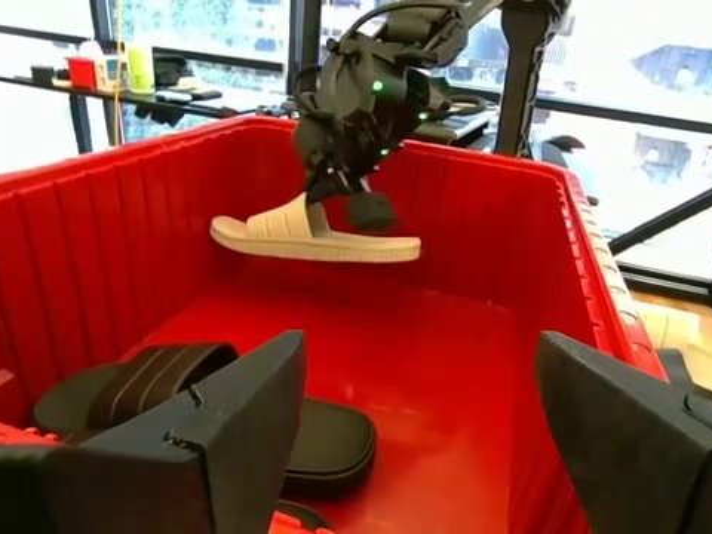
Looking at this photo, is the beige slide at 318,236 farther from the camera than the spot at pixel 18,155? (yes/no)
No.
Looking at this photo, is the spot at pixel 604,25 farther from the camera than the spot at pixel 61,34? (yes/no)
No.
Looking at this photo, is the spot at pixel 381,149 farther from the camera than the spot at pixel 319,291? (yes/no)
No.
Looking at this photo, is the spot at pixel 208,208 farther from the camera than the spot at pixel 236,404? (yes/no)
Yes.
